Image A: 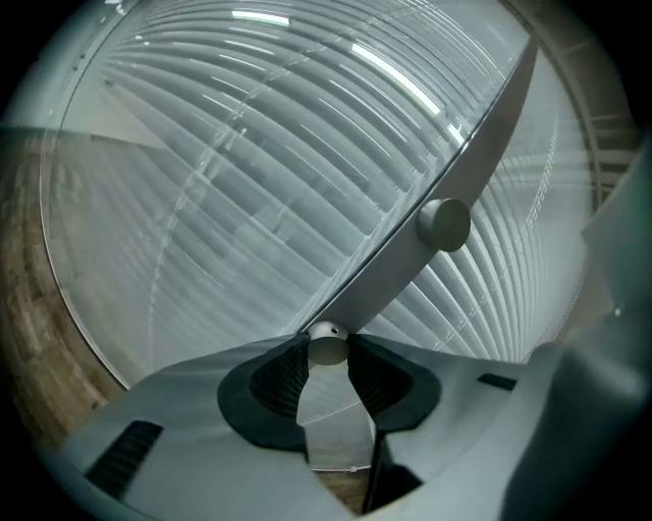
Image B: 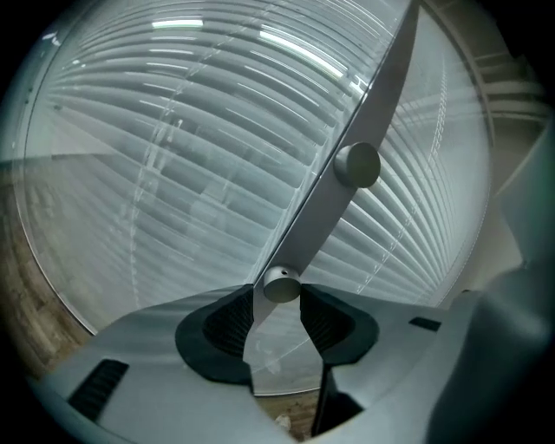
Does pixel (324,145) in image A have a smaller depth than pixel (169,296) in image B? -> Yes.
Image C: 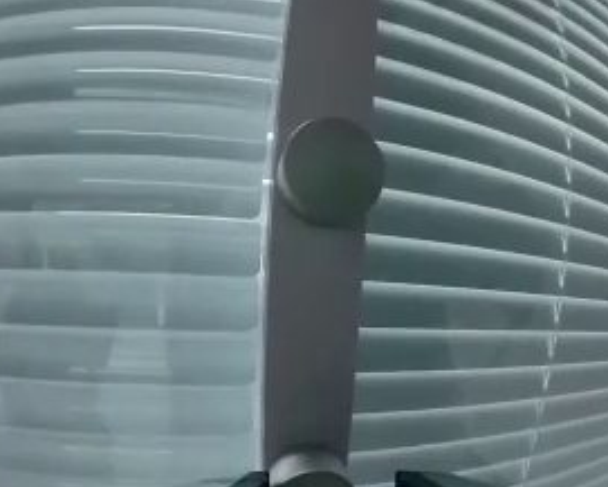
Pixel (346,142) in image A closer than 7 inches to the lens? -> Yes.
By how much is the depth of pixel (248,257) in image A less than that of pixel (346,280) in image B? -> 2.5 inches.
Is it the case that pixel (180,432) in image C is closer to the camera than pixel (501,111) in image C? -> Yes.
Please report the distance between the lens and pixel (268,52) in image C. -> Around 5.8 inches.
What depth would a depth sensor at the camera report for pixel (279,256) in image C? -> Around 4.1 inches.
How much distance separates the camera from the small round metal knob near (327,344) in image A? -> Around 3.5 inches.
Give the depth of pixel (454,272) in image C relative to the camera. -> Around 6.6 inches.
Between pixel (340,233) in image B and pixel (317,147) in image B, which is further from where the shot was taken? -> Pixel (340,233) in image B.
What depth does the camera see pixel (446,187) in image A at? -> Around 3.0 inches.
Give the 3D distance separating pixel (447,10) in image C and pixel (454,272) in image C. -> Around 5.9 inches.
